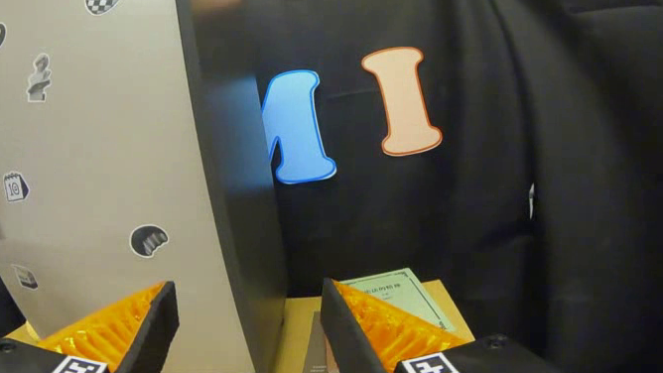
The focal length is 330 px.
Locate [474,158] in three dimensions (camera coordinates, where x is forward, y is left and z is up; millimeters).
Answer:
(586, -290, 54)

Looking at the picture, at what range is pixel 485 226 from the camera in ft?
2.018

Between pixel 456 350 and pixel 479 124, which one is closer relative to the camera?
pixel 456 350

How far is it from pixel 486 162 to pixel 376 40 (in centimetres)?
34.0

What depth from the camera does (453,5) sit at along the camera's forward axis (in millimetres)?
508

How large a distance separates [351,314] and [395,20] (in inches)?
23.14

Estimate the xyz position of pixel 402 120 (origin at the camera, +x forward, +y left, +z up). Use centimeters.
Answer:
(57.4, -13.7, 13.4)

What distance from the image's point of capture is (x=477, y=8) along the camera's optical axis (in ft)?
1.646

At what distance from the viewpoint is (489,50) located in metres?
0.529

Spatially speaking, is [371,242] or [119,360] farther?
[371,242]

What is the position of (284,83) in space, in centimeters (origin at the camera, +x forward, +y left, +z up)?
(53.7, 7.9, 20.8)

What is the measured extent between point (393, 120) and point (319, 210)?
0.235 meters

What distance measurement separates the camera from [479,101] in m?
0.560

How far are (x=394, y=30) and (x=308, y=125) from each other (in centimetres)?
26.9

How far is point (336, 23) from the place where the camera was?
51.8 centimetres

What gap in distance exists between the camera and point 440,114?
576 mm

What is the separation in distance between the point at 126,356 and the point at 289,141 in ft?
1.699

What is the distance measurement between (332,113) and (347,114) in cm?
2.7

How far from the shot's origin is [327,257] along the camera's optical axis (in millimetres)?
626

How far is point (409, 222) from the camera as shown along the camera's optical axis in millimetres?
623
